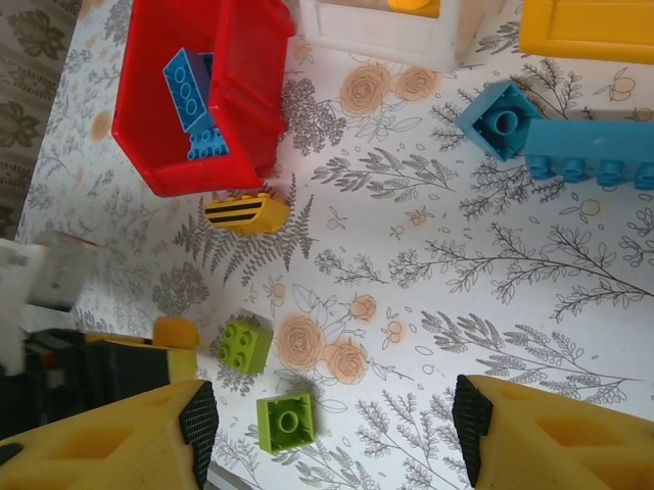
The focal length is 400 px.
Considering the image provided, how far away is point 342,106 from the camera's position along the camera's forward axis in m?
0.31

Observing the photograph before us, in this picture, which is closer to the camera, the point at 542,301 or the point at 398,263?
the point at 542,301

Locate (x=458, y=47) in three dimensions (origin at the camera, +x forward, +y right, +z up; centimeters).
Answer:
(23.2, 7.5, 11.6)

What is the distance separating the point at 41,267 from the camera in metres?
0.21

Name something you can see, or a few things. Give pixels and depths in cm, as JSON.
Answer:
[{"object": "long blue brick", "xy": [593, 153], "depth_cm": 18.9}]

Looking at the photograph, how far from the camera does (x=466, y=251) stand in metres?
0.24

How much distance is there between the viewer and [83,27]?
1.816ft

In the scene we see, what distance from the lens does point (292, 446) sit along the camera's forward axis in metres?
0.26

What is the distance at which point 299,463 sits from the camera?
27.6cm

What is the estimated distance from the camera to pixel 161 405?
0.249 ft

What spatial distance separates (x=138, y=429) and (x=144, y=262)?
0.36 m

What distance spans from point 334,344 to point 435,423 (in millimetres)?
82

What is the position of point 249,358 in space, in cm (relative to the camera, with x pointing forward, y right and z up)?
(29.2, -5.9, -8.4)

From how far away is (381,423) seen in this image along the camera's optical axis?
9.90 inches

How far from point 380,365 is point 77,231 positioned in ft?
1.34

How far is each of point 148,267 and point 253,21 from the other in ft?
0.81

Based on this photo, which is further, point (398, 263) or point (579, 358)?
point (398, 263)

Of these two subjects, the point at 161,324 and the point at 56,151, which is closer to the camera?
the point at 161,324
